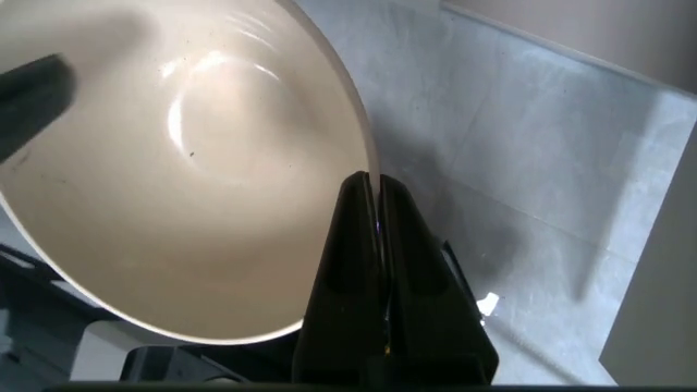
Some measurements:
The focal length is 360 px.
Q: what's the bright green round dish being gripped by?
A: black gripper fingers, but the dish is cream, not green
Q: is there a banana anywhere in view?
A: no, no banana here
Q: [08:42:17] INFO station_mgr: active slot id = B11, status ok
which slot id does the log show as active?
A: the active slot id is B11.
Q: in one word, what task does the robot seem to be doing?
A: dishwashing
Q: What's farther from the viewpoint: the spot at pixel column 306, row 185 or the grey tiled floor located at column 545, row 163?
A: grey tiled floor located at column 545, row 163
